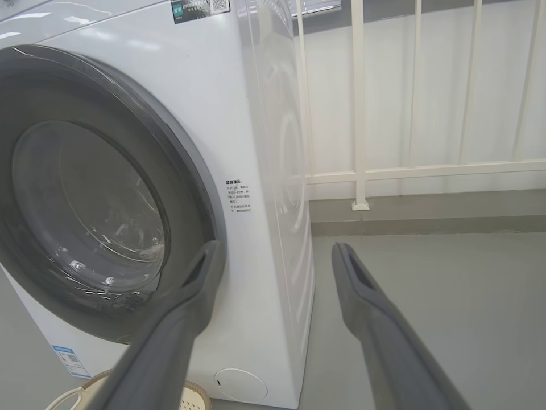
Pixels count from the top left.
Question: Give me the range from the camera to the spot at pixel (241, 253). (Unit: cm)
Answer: approx. 40.4 centimetres

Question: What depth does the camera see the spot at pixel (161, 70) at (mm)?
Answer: approx. 335 millimetres

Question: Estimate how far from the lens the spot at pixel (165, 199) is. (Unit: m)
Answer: approx. 0.369 metres

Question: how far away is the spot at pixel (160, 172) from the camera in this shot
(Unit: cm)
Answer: approx. 34.8 centimetres

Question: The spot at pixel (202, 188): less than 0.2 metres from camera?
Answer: nope

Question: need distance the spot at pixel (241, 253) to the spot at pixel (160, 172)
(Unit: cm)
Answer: approx. 15.7 centimetres

